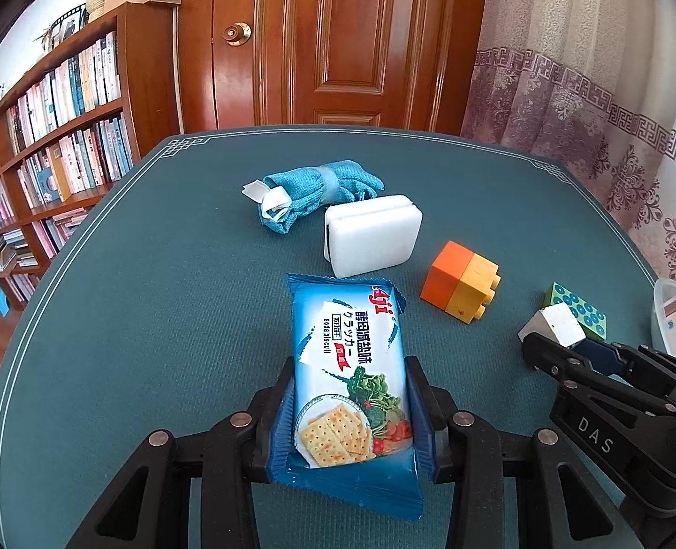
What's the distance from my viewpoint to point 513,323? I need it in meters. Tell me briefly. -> From the viewpoint of this photo, point 513,323 is 0.174 m away.
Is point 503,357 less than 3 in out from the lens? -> no
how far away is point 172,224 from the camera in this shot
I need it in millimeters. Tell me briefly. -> In this image, the depth of point 172,224 is roughly 241 mm.
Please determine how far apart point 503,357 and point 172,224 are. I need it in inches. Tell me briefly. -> Point 172,224 lies at a distance from point 503,357 of about 11.6 in.
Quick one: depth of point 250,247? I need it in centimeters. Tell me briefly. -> Measured from the camera, point 250,247 is 21.9 cm away.
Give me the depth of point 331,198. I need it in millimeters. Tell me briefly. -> Point 331,198 is at a depth of 230 mm.
